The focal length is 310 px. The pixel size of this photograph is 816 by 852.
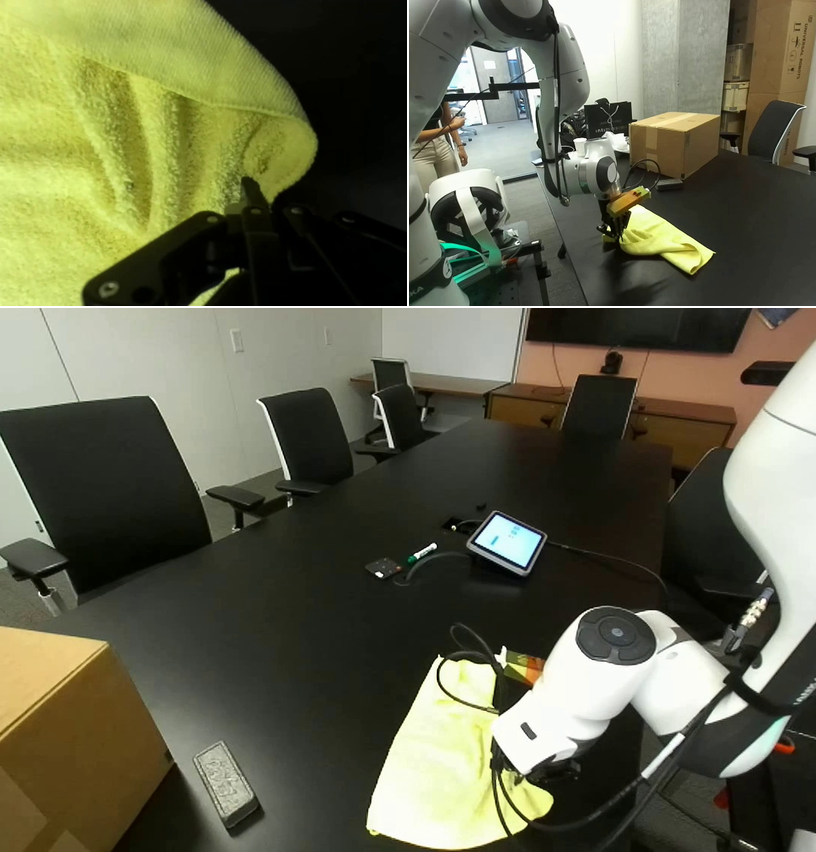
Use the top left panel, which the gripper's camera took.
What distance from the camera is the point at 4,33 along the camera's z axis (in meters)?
0.173

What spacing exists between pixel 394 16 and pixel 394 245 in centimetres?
11.4

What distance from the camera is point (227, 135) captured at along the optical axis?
165 mm

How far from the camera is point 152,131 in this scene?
0.166 metres

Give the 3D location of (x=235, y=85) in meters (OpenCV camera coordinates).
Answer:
(0.016, -0.033, 0.151)

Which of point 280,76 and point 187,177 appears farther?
point 187,177

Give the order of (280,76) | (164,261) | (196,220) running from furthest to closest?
(280,76), (196,220), (164,261)

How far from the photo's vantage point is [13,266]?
0.202 metres

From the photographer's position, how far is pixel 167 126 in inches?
6.45

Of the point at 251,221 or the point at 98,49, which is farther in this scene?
the point at 98,49

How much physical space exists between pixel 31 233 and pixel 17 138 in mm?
60

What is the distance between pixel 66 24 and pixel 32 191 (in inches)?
3.94

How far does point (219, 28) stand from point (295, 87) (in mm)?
50

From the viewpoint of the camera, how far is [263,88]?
149 mm

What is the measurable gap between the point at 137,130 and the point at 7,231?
0.111 meters

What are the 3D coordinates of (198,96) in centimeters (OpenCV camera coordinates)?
(-0.3, -2.8, 15.5)

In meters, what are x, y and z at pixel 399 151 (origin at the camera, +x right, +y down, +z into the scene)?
(0.104, -0.001, 0.166)

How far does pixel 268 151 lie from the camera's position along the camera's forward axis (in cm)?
16.6

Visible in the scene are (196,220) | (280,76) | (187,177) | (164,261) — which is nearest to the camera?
(164,261)

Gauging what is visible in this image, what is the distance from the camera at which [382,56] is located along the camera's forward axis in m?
0.157

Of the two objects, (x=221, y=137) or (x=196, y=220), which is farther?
(x=221, y=137)

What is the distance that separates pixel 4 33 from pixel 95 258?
5.53 inches

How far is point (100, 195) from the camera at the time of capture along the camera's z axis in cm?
17.6
